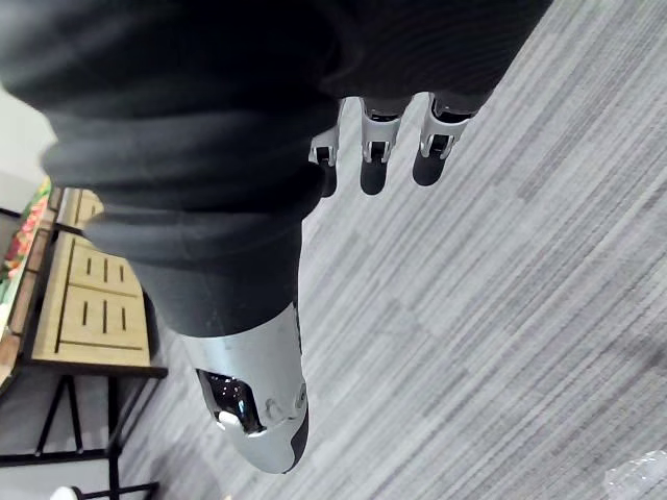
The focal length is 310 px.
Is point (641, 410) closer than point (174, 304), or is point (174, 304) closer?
point (174, 304)

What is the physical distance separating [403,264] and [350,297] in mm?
187

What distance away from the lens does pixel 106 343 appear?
166.0cm

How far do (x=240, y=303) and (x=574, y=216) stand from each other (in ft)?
2.282

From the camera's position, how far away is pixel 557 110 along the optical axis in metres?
0.652

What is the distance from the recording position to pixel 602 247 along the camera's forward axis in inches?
20.74

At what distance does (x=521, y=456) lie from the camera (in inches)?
20.64

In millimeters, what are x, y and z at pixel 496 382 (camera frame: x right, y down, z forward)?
(316, 224, 581)

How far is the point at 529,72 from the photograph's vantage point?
0.716 meters

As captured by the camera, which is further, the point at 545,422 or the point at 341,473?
the point at 341,473

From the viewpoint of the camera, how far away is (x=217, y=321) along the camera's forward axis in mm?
66

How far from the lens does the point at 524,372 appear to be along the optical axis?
0.555 meters

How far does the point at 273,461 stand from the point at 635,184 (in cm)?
70.7

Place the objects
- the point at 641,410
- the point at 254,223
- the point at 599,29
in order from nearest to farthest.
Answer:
1. the point at 254,223
2. the point at 641,410
3. the point at 599,29

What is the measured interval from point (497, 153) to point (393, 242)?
0.313 m

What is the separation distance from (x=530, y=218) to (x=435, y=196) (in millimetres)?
232

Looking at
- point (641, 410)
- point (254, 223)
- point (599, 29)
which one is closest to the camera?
point (254, 223)

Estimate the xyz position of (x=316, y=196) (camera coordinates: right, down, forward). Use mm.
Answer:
(-2, -14, 65)

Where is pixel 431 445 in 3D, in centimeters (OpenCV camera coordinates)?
(21.4, 36.7, 62.9)

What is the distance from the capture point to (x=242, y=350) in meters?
0.071

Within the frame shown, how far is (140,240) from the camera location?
0.055 meters

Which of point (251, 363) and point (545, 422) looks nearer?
point (251, 363)

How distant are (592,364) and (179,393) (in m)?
1.536
